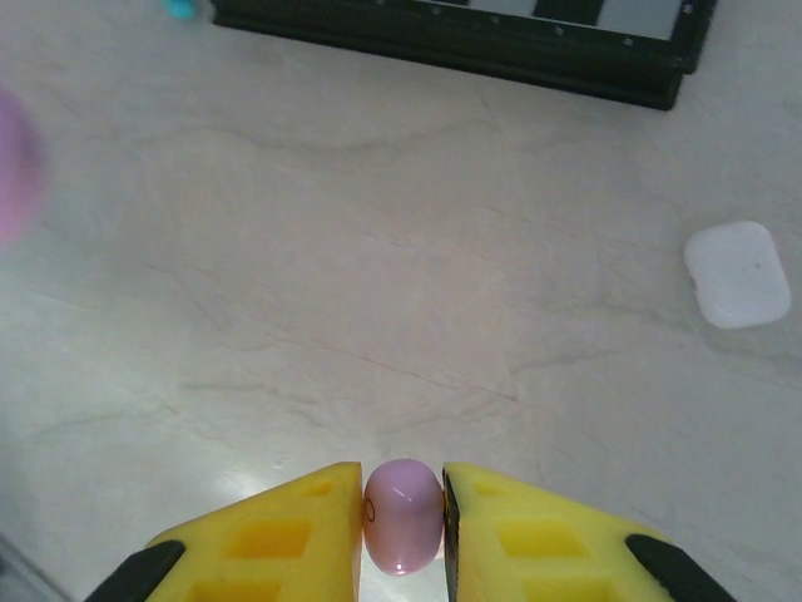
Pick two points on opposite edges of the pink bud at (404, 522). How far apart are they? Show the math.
True size ≈ 1.9 cm
Edge pixels: (404, 459), (404, 573)
Apparent size = 573 - 459 = 114 px
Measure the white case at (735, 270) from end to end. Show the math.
True size ≈ 5.9 cm
Edge pixels: (720, 225), (753, 325)
Apparent size = √((753 - 720)² + (325 - 225)²) = 105 px
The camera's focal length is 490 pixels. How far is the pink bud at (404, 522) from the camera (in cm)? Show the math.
Distance = focal length · true size / apparent size = 490 · 1.9 / 114 = 8.2 cm
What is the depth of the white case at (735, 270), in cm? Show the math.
Distance = focal length · true size / apparent size = 490 · 5.9 / 105 = 27.5 cm
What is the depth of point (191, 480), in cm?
34.2
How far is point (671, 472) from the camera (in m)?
0.280
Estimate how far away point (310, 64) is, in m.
0.376
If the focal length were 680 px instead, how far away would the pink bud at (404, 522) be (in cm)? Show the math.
Distance = focal length · true size / apparent size = 680 · 1.9 / 114 = 11.3 cm
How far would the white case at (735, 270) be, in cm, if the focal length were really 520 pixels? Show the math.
Distance = focal length · true size / apparent size = 520 · 5.9 / 105 = 29.2 cm
